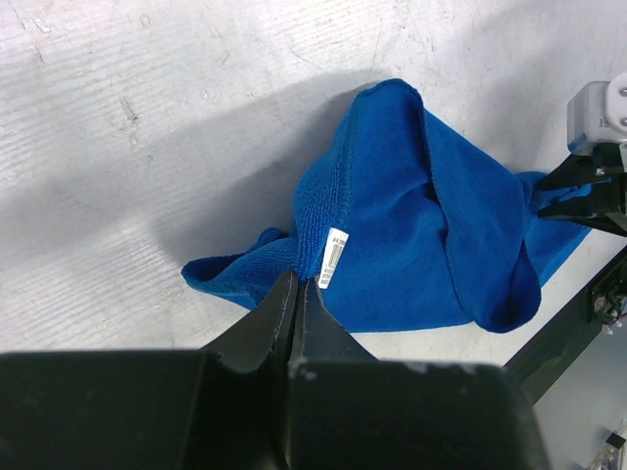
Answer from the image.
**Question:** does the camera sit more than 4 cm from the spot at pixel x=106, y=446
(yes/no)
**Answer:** No

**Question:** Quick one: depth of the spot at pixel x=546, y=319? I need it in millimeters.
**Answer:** Around 524 mm

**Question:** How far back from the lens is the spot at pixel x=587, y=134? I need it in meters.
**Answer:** Around 0.236 m

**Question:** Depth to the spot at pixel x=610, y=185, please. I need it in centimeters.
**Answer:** Around 27.9 cm

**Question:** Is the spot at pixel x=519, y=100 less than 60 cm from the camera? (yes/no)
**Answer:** Yes

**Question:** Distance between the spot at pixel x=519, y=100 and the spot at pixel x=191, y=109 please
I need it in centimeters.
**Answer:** Around 31.5 cm

